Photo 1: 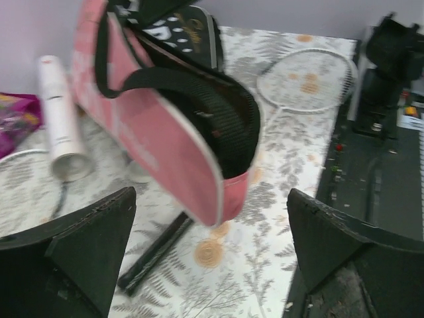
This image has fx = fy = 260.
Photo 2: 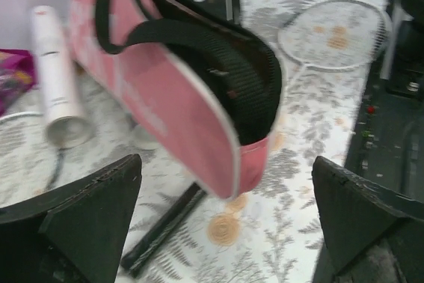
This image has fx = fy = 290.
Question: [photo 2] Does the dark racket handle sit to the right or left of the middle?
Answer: left

